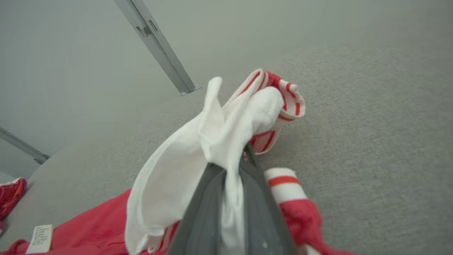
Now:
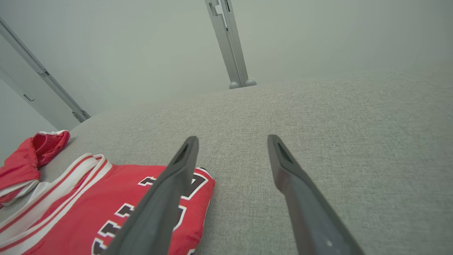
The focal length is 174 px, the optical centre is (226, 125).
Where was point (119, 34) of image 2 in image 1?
[59, 72]
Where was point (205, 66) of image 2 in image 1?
[152, 84]
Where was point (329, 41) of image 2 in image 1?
[252, 40]
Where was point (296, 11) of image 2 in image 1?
[215, 20]
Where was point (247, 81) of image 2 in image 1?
[195, 89]
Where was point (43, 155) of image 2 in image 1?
[3, 206]
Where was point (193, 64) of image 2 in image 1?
[139, 84]
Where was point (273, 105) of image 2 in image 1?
[193, 110]
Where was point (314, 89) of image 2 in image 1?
[225, 88]
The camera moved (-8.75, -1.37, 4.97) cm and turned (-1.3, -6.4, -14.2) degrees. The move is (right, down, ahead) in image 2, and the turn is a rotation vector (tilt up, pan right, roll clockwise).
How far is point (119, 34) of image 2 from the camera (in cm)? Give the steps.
Same point in image 1: (59, 72)
Lens distortion: too large to triangulate
Depth by eye ≈ 66.4 cm
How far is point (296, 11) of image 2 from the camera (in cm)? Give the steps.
Same point in image 1: (215, 20)
Lens distortion: small
Without the rotation = (215, 20) rotated by (1.3, 6.4, 14.2) degrees = (261, 17)
Disparity in x = 261 - 296 = -35 px
Pixels from centre = 261 - 226 = 35 px
Depth = (focal length · move right - pixels from centre · move ahead) / disparity = (174 · (-8.75) - 35 · 4.97) / (-35) = (-1522.5 - 173.95) / (-35) = -1696.45 / (-35) = 48.5 cm
